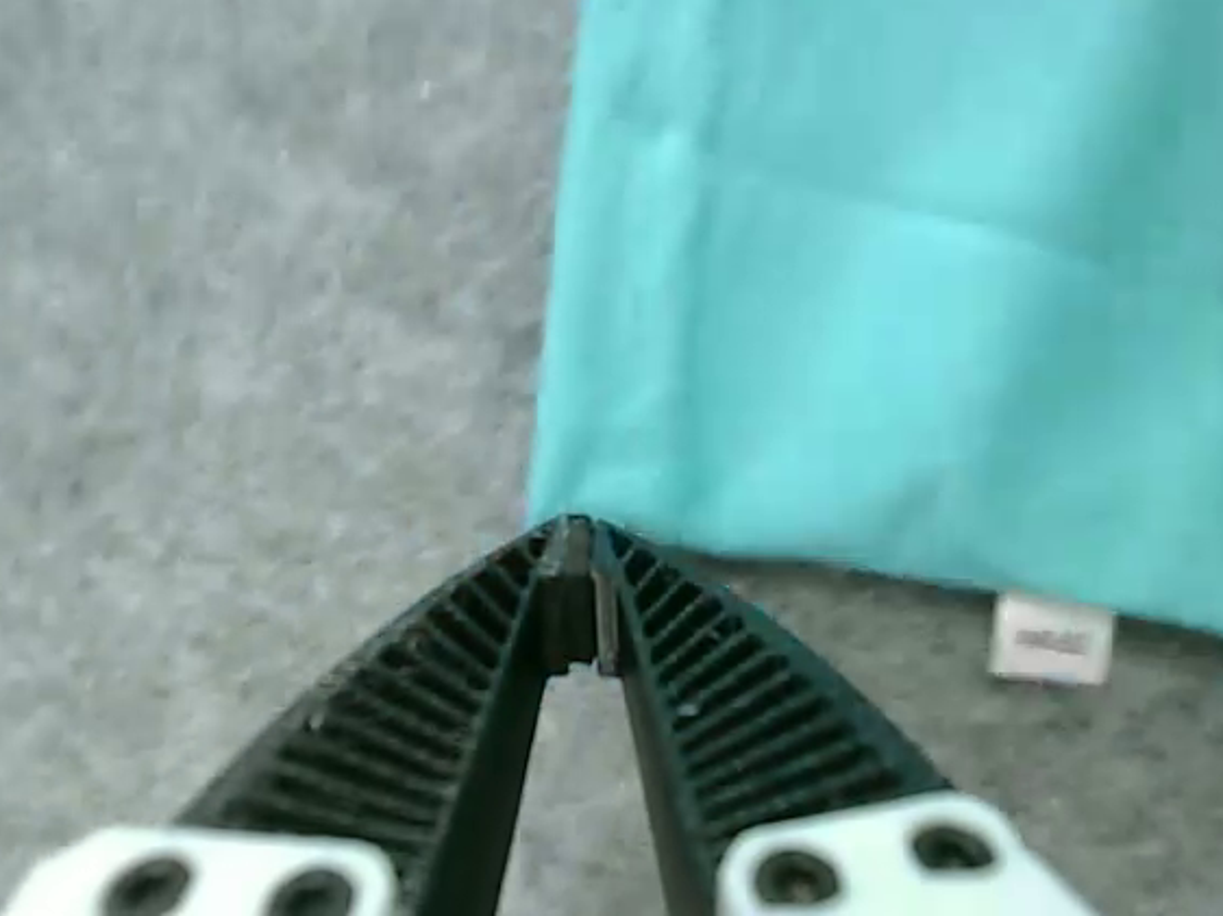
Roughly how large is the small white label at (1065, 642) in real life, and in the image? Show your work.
True span ≈ 1.5 cm
Edges: (992, 633), (1111, 648)
Apparent span = √((1111 − 992)² + (648 − 633)²) = 120 px
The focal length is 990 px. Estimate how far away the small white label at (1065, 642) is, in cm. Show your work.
Distance = focal length × true span / apparent span = 990 × 1.5 / 120 = 12.4 cm
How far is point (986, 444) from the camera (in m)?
0.12
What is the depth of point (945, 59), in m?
0.12
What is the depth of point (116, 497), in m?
0.14
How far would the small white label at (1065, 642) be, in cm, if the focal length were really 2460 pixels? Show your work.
Distance = focal length × true span / apparent span = 2460 × 1.5 / 120 = 30.8 cm
